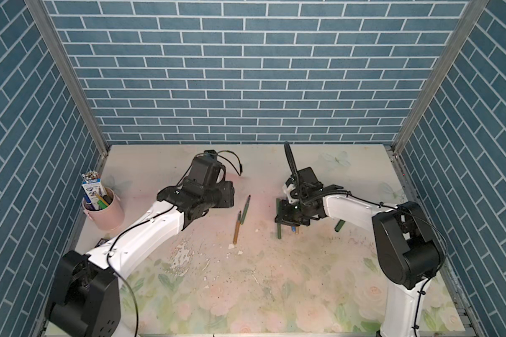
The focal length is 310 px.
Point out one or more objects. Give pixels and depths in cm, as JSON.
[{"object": "pink pen holder cup", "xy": [109, 218], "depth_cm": 95.1}, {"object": "box in pen cup", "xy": [94, 191], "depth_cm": 89.1}]
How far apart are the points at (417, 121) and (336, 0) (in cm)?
57.3
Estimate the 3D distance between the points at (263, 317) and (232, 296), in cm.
10.1
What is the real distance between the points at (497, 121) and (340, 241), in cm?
52.6
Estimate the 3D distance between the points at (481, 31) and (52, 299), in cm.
117.7
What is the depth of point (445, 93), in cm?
100.0
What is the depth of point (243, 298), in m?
0.866
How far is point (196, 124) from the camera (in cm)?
119.2
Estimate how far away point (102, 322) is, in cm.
44.5
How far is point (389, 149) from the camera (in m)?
1.272
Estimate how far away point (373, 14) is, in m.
0.876
